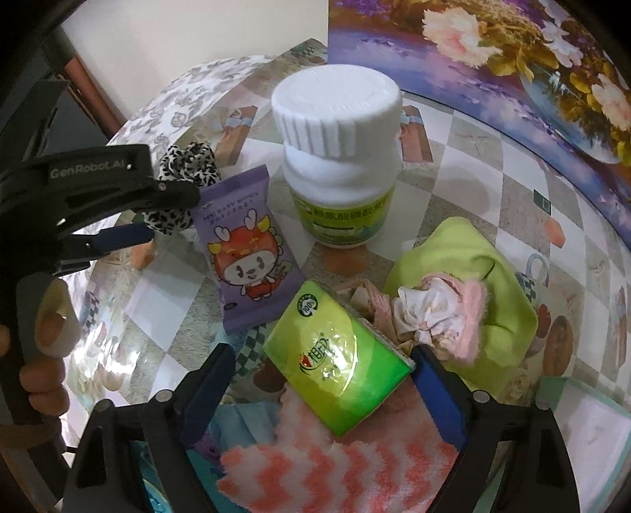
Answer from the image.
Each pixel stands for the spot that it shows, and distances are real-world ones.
The distance separating the spot at pixel (159, 371) and the spot at pixel (401, 431) is roughly 0.171 meters.
Of the spot at pixel (352, 364) and the spot at pixel (159, 371), the one farther from the camera is the spot at pixel (159, 371).
The spot at pixel (242, 373) lies at roughly 0.145 meters from the camera.
From the spot at pixel (312, 365) to the spot at pixel (352, 364) it is 0.020 meters.
The spot at pixel (411, 91) appears at a camera distance of 0.211 meters.
By my estimate, the spot at pixel (327, 344) is 0.104 meters from the camera.
Measured point to point, the spot at pixel (327, 344) and the spot at pixel (242, 373) are 0.075 meters apart.
The camera is separated from the spot at pixel (401, 431) by 0.095 meters.
